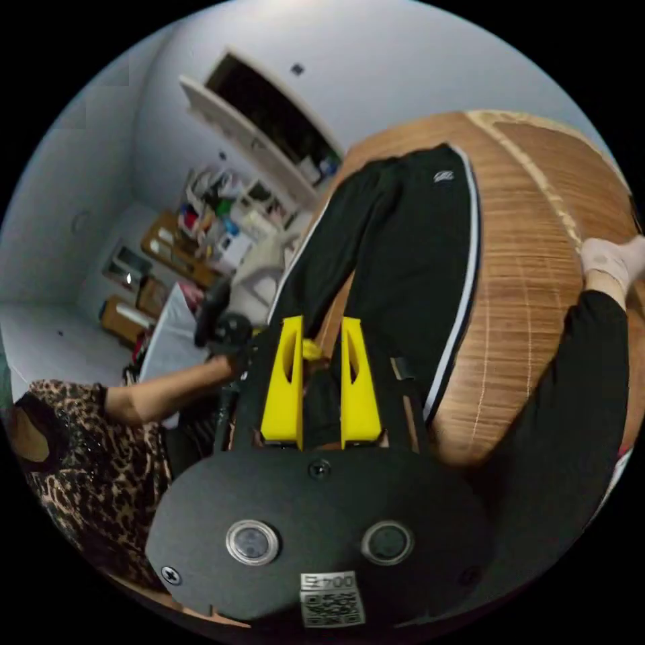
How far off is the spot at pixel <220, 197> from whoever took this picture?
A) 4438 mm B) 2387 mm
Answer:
B
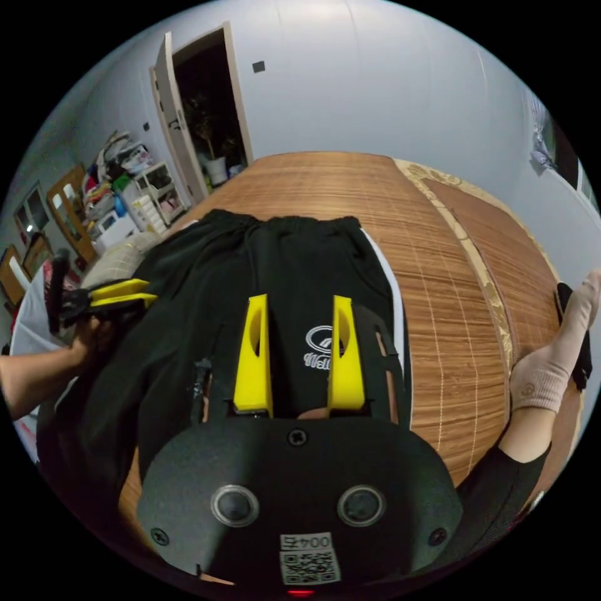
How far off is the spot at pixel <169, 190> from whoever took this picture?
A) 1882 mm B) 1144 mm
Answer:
A
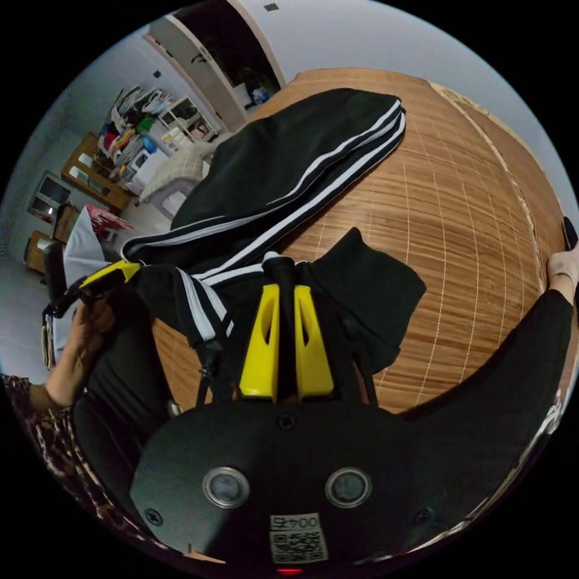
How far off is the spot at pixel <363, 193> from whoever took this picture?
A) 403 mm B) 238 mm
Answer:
B
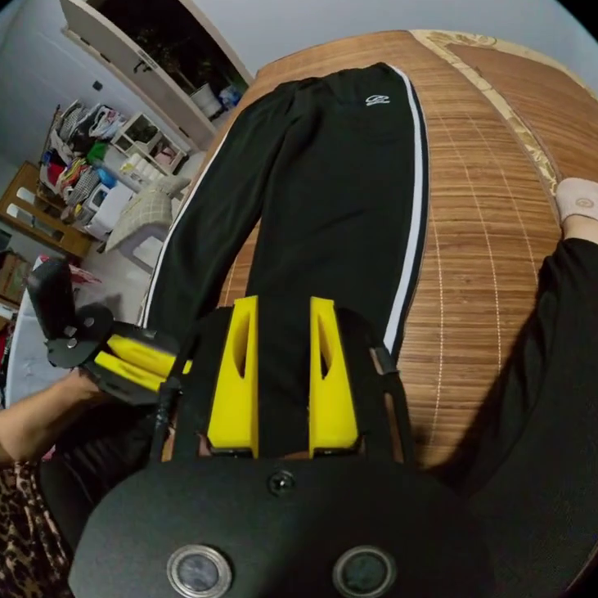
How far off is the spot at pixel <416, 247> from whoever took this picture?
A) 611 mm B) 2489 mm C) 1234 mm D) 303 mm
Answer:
D
